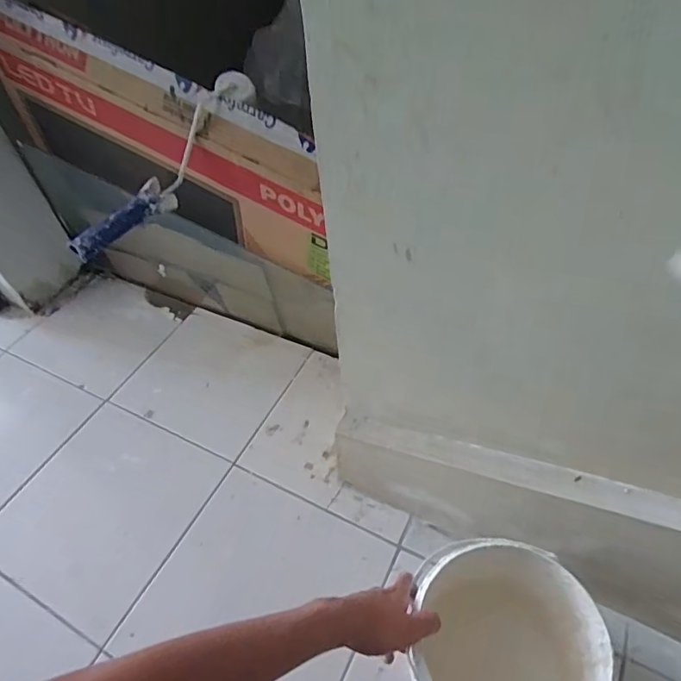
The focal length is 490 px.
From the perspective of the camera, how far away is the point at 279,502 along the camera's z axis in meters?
0.78

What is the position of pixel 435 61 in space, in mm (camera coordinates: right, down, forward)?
(63, -183, 321)

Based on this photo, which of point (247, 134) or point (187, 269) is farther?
point (187, 269)

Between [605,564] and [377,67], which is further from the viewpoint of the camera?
[605,564]

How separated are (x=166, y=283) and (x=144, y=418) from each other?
0.34 m

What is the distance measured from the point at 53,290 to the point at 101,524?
0.62 meters

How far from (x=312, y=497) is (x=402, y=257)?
18.72 inches

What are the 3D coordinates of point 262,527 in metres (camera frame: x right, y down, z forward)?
(-0.121, 0.291, 0.759)

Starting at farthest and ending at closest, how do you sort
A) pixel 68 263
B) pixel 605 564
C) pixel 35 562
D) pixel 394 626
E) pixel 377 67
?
1. pixel 68 263
2. pixel 35 562
3. pixel 605 564
4. pixel 394 626
5. pixel 377 67

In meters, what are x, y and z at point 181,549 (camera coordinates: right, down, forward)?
(-0.241, 0.316, 0.740)

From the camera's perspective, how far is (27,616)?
2.672ft

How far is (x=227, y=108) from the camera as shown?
2.223 ft

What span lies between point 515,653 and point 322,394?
485 millimetres

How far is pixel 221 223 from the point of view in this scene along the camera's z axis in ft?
3.07

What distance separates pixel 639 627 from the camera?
63.3cm

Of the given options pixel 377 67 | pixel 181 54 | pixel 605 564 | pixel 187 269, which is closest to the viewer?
pixel 377 67

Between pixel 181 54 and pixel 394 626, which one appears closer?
pixel 394 626

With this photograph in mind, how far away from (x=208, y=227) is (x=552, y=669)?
881 mm

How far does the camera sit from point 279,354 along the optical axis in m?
1.06

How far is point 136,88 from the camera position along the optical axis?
717mm

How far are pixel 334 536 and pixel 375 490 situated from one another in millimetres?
97

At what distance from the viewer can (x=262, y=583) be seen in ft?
2.35

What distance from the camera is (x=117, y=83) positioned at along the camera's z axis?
72.7 centimetres
